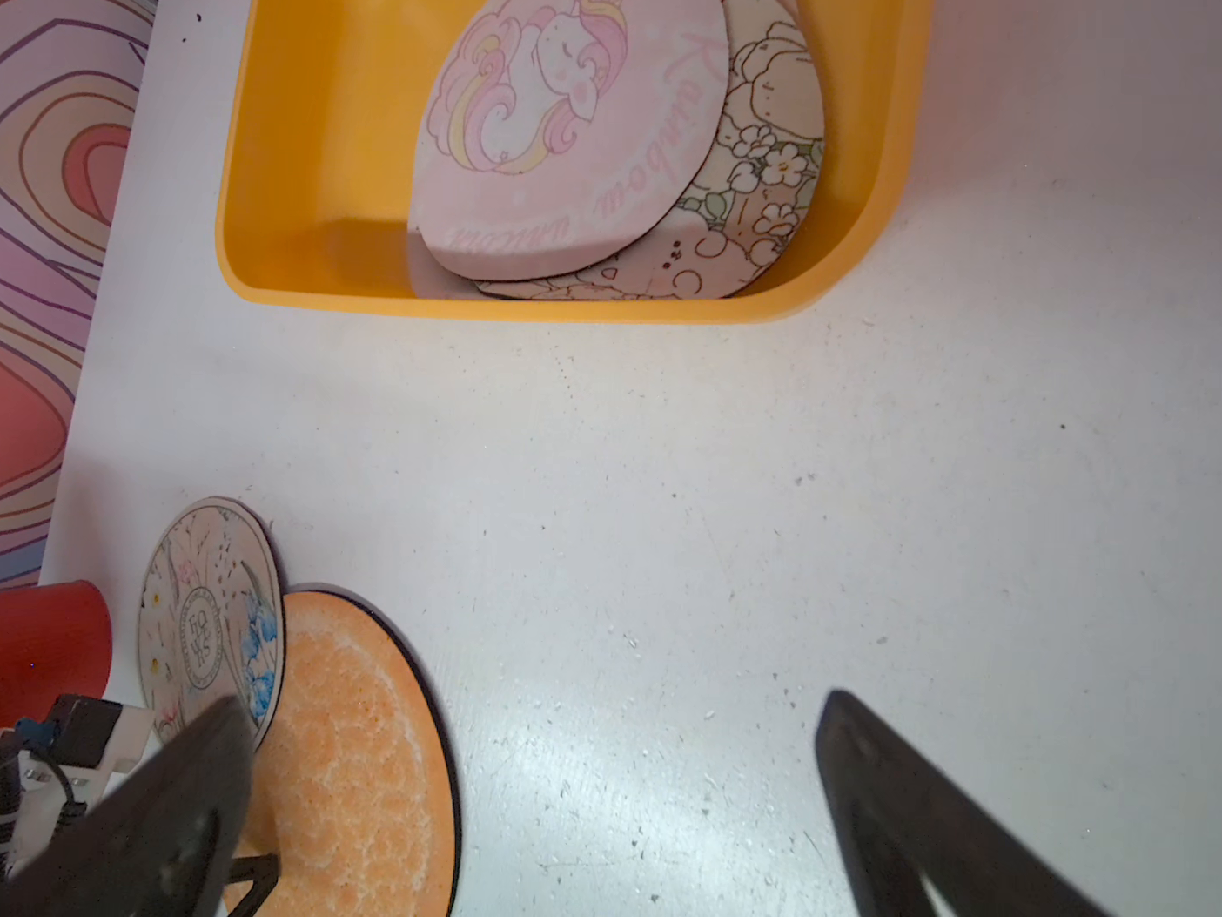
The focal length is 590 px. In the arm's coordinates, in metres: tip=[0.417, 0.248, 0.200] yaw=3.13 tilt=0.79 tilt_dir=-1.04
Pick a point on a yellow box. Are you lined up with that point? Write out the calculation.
Yellow box: pixel (292, 142)
Where the gripper would land if lowered vertically: (744, 597)
Gap right in the image ≈ -0.255 m
Gap up in the image ≈ 0.248 m
Image right, in the arm's axes = (cos(yaw), sin(yaw)) = (cos(3.13), sin(3.13)) = (-1.000, 0.012)
Image up, in the arm's axes = (-sin(yaw), cos(yaw)) = (-0.012, -1.000)
Move = gap right * image right + gap up * image up = -0.255 * (-1.000, 0.012) + 0.248 * (-0.012, -1.000) = (0.252, -0.251) m
New position = tip + move = (0.417, 0.248) + (0.252, -0.251) = (0.669, -0.003) m
Distance to move = sqrt(0.252^2 + (-0.251)^2) = 0.356 m
Lined up (within 0.02 m)? 0.356 >= 0.02, so no
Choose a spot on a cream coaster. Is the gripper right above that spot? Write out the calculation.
Cream coaster: pixel (772, 169)
Where the gripper would land if lowered vertically: (744, 597)
Gap right in the image ≈ 0.026 m
Gap up in the image ≈ 0.168 m
Image right, in the arm's axes = (cos(yaw), sin(yaw)) = (cos(3.13), sin(3.13)) = (-1.000, 0.012)
Image up, in the arm's axes = (-sin(yaw), cos(yaw)) = (-0.012, -1.000)
Move = gap right * image right + gap up * image up = 0.026 * (-1.000, 0.012) + 0.168 * (-0.012, -1.000) = (-0.028, -0.168) m
New position = tip + move = (0.417, 0.248) + (-0.028, -0.168) = (0.389, 0.080) m
Distance to move = sqrt((-0.028)^2 + (-0.168)^2) = 0.170 m
Lined up (within 0.02 m)? 0.170 >= 0.02, so no
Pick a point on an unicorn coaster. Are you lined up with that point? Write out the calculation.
Unicorn coaster: pixel (564, 108)
Where the gripper would land if lowered vertically: (744, 597)
Gap right in the image ≈ -0.069 m
Gap up in the image ≈ 0.219 m
Image right, in the arm's axes = (cos(yaw), sin(yaw)) = (cos(3.13), sin(3.13)) = (-1.000, 0.012)
Image up, in the arm's axes = (-sin(yaw), cos(yaw)) = (-0.012, -1.000)
Move = gap right * image right + gap up * image up = -0.069 * (-1.000, 0.012) + 0.219 * (-0.012, -1.000) = (0.066, -0.220) m
New position = tip + move = (0.417, 0.248) + (0.066, -0.220) = (0.483, 0.028) m
Distance to move = sqrt(0.066^2 + (-0.220)^2) = 0.230 m
Lined up (within 0.02 m)? 0.230 >= 0.02, so no
